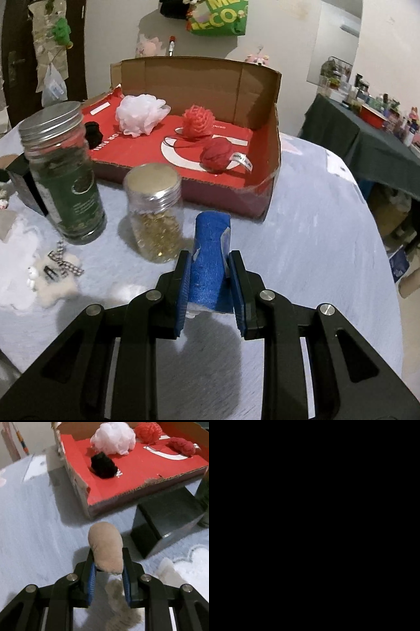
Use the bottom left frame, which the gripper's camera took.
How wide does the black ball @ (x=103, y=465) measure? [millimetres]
36 millimetres
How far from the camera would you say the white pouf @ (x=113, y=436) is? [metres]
0.235 metres
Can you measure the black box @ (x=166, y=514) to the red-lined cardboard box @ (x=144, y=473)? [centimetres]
14.2 centimetres
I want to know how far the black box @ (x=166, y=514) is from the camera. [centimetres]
11.9 centimetres
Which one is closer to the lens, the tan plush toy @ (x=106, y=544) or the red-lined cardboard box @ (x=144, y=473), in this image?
the tan plush toy
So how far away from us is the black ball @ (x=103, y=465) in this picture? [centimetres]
21.6 centimetres
